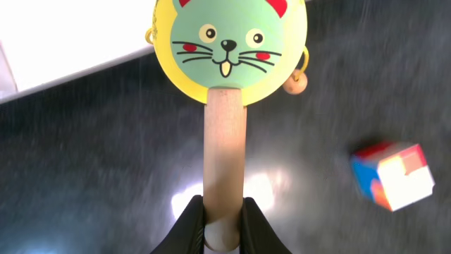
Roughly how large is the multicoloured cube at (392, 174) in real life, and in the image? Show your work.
Actual size ≈ 7.5 cm
Endpoints: (381, 143), (404, 206)
Size in pixels = sqrt((404 - 381)^2 + (206 - 143)^2) = 67 px
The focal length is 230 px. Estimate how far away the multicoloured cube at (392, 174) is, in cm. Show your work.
Distance from the camera = focal length * actual size / size in pixels = 230 * 7.5 / 67 = 25.7 cm
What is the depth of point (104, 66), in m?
0.188
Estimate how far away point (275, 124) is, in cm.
28.6
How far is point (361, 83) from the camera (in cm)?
29.1
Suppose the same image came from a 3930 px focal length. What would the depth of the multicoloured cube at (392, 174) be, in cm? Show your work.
Distance from the camera = focal length * actual size / size in pixels = 3930 * 7.5 / 67 = 439.9 cm
